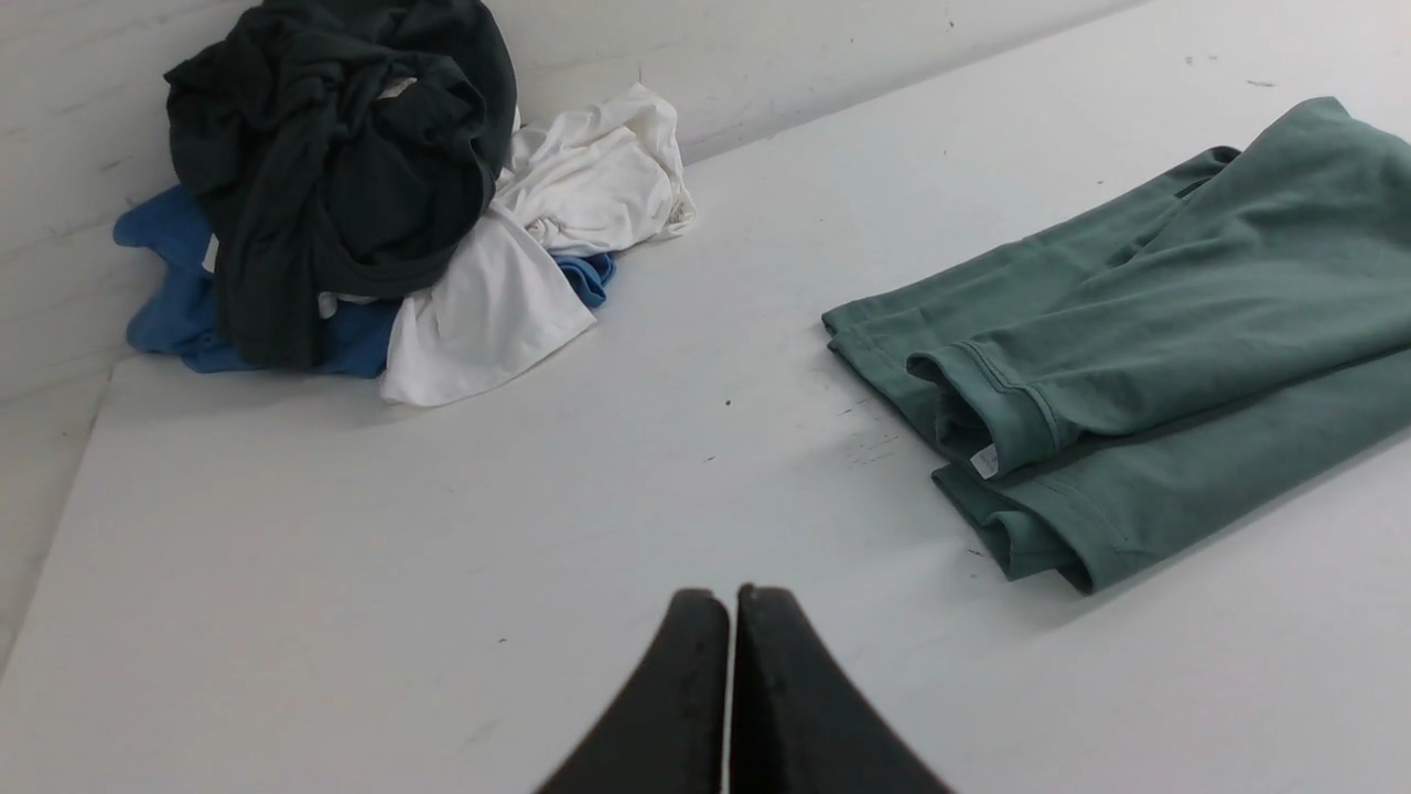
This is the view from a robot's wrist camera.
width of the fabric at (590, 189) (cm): 10.4
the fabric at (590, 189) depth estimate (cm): 71.7
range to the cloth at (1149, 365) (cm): 45.3
